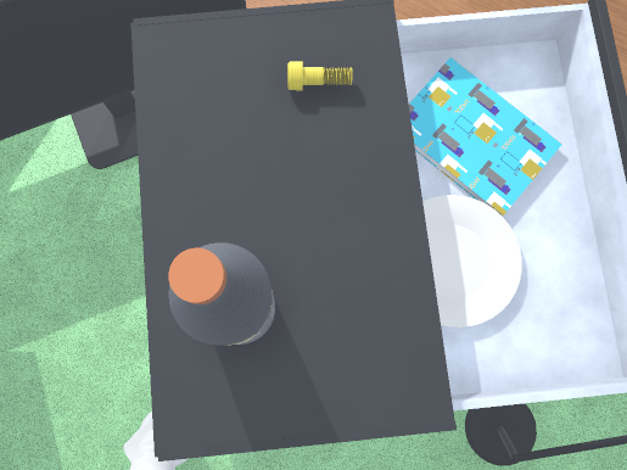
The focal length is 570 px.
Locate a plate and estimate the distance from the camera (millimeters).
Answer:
(470, 259), 723 millimeters

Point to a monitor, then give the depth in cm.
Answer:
[54,45], 85.5 cm

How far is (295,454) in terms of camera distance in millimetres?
1070

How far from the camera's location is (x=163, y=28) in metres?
0.660

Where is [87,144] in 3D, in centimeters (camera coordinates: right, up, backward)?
(-46.3, 18.5, -115.1)

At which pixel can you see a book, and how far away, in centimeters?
(477,136), 74.1 centimeters

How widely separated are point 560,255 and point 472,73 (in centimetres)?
26.3

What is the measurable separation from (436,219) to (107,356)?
0.704 m

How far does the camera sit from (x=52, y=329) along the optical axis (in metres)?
1.090

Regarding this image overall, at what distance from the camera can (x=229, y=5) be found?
948mm

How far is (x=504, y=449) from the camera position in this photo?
1.073 meters

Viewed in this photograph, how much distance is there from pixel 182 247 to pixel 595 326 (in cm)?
51.0

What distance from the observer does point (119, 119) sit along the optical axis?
3.819 feet

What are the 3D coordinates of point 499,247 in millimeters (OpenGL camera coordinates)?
(231, -16, -721)

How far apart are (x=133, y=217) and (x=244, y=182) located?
0.583 meters

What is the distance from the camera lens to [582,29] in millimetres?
724

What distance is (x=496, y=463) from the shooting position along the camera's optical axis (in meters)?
1.070
